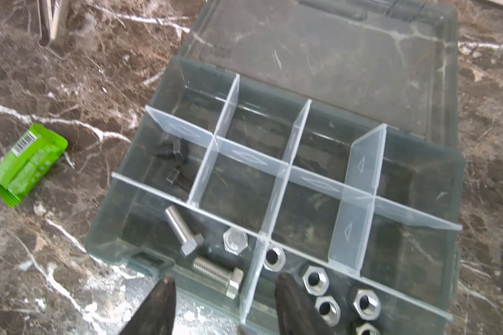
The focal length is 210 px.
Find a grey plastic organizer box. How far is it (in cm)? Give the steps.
Location: (332, 186)
Endpoints: (154, 95), (456, 233)
Apparent size = √((456 − 154)² + (233 − 95)²) = 332 px
Real size ≈ 29.7 cm
Depth = focal length × real size / apparent size = 210 × 29.7 / 332 = 18.8 cm
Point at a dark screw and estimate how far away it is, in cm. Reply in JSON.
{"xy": [178, 180], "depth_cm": 24.3}
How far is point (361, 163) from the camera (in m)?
0.210
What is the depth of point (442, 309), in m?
0.166
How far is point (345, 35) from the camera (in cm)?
28.1
